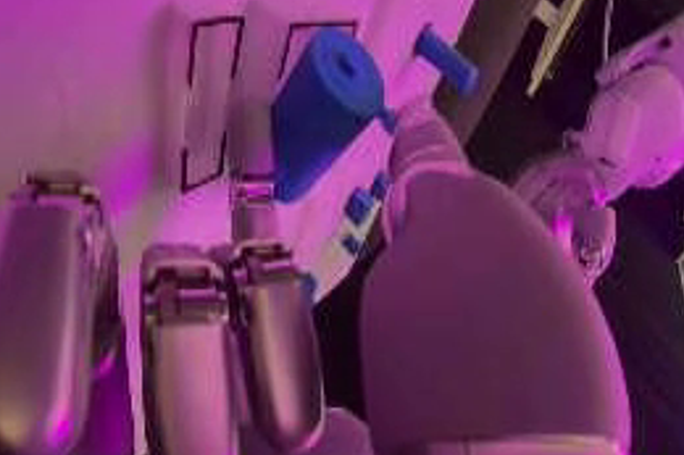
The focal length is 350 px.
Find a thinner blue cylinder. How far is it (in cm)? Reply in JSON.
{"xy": [430, 46], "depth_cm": 20.8}
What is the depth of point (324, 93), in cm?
10.9
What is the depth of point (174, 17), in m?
0.098
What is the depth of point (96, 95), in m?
0.091
